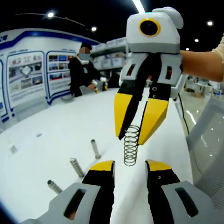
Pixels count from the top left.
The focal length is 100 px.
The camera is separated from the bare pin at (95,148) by 23.3 cm.
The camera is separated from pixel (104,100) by 89.8 cm.
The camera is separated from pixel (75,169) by 17.4 cm.
